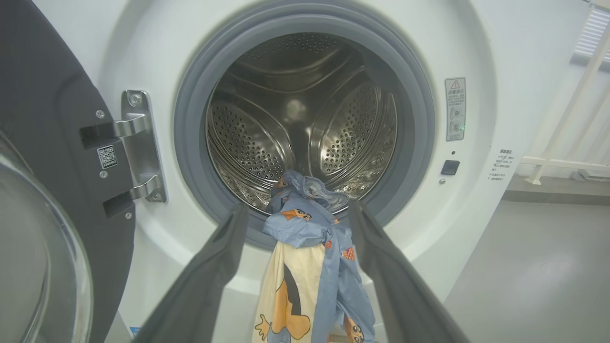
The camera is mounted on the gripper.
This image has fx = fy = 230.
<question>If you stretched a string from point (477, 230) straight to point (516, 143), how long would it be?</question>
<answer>14.3 centimeters</answer>
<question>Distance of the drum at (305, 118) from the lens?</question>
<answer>61.7 centimeters</answer>
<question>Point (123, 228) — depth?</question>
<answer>24.6 centimeters</answer>
